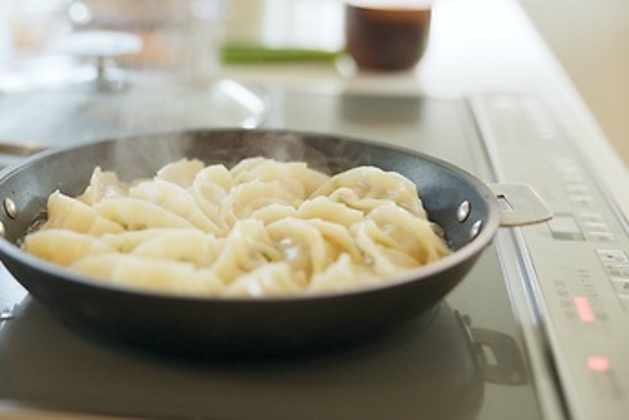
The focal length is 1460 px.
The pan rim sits sixty-nine centimetres from the camera.
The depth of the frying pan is seventy centimetres.
